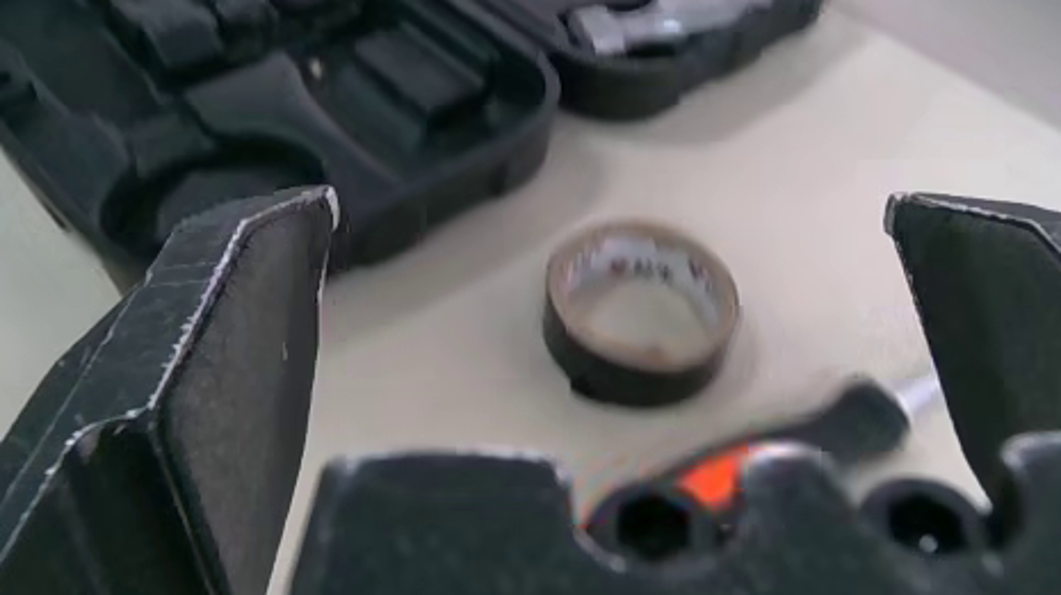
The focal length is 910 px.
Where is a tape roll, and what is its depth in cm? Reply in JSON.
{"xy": [640, 304], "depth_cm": 24.0}
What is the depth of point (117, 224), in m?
0.23
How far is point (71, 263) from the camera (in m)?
0.24
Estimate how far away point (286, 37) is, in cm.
30.4
